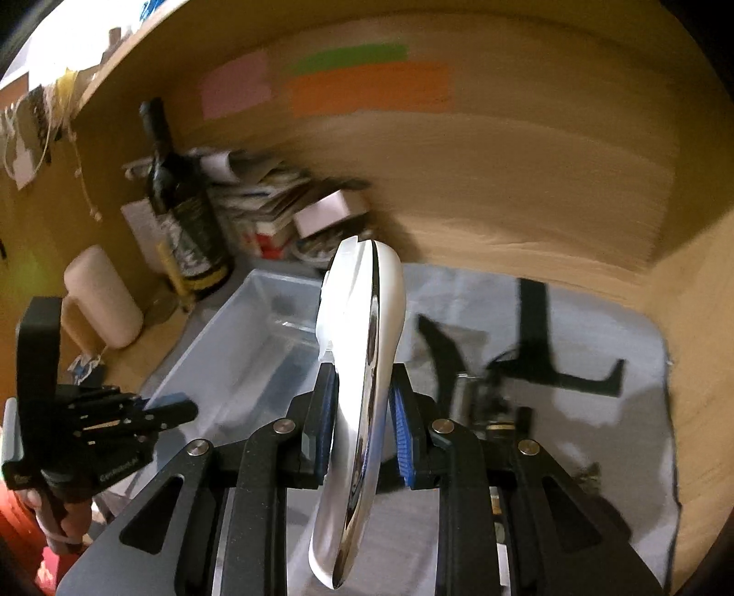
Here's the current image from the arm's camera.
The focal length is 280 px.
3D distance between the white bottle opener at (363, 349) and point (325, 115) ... 34.1 centimeters
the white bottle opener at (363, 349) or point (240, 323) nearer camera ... the white bottle opener at (363, 349)
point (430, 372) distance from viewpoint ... 24.9 centimeters
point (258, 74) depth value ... 28.5 centimeters
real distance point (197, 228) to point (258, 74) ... 24.4 centimeters
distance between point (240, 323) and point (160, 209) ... 16.8 centimeters
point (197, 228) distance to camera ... 27.4 centimeters
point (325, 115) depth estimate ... 31.1 centimeters
